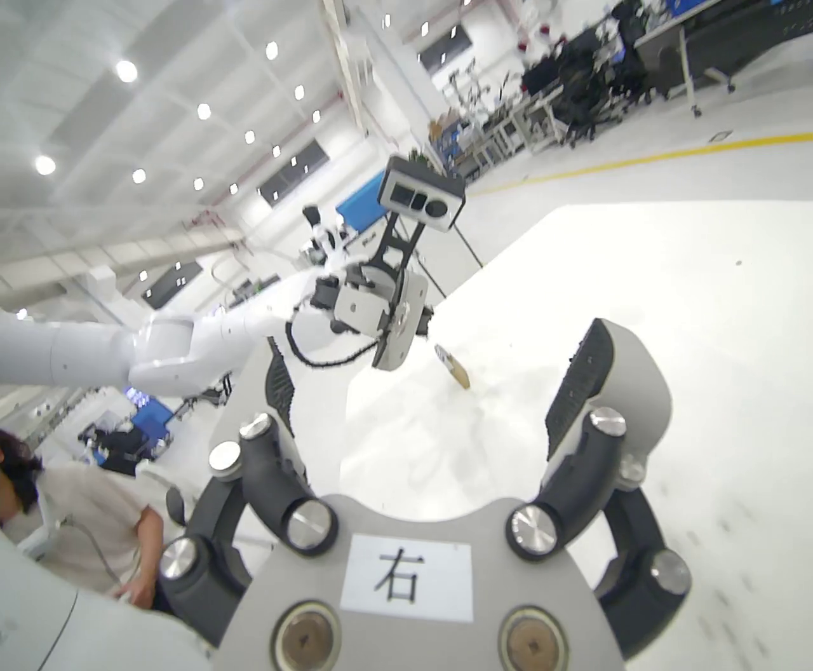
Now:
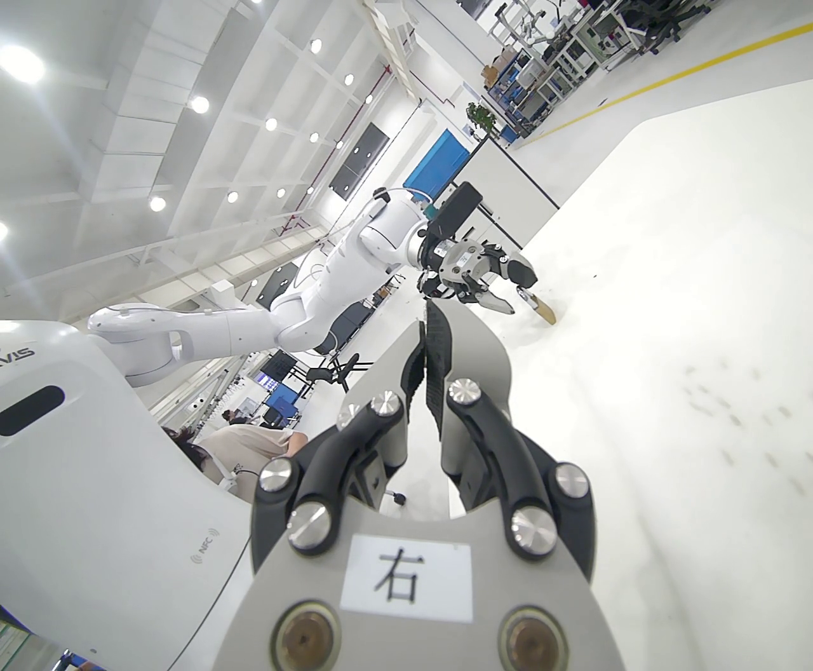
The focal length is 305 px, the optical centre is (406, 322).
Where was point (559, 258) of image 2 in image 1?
[478, 320]
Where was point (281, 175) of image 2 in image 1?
[202, 165]
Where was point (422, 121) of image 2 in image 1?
[365, 152]
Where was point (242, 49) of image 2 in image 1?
[190, 28]
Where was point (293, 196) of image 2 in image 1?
[213, 190]
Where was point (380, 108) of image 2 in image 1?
[325, 129]
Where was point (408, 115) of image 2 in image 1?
[353, 143]
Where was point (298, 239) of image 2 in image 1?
[208, 237]
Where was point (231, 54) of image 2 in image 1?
[176, 30]
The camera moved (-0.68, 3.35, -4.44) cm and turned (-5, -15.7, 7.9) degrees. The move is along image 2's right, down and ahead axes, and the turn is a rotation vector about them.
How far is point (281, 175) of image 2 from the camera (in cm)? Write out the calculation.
Match in image 1: (202, 165)
Lens distortion: too large to triangulate
Depth ≈ 519.8 cm
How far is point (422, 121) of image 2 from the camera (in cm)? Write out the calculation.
Match in image 1: (365, 152)
Lens distortion: small
Without the rotation = (365, 152) rotated by (5, 15.7, -7.9) degrees = (423, 119)
Parallax in y = 119 - 121 = -2 px, too small to triangulate
Depth ≈ 537.4 cm
